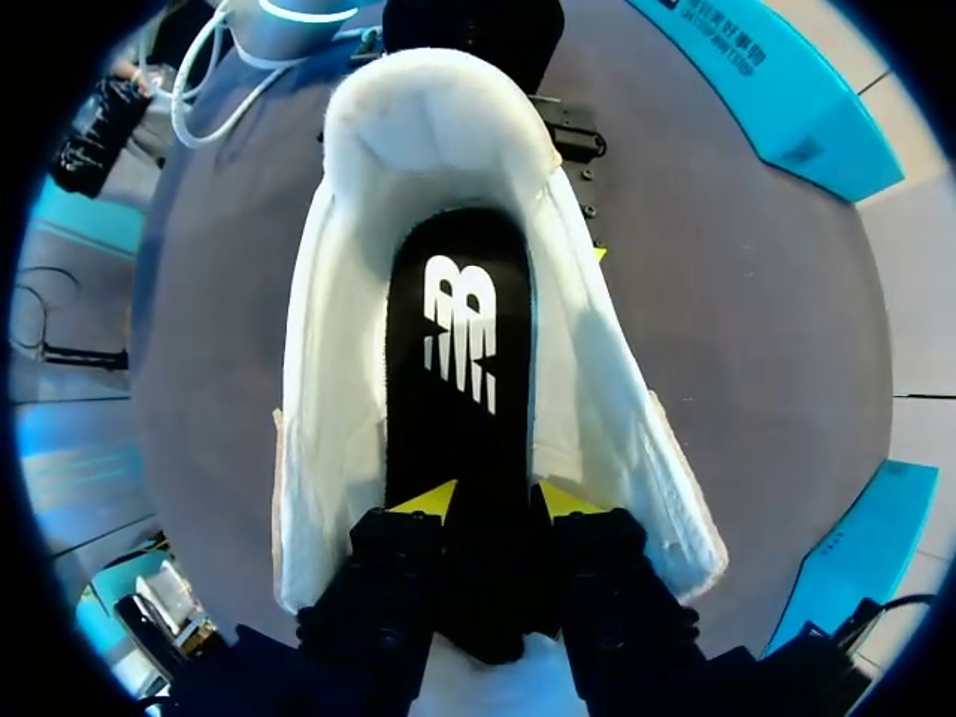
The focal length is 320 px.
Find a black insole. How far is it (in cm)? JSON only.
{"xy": [459, 292], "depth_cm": 11.6}
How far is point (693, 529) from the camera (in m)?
0.06
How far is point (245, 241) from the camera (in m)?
0.15
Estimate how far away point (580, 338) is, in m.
0.09
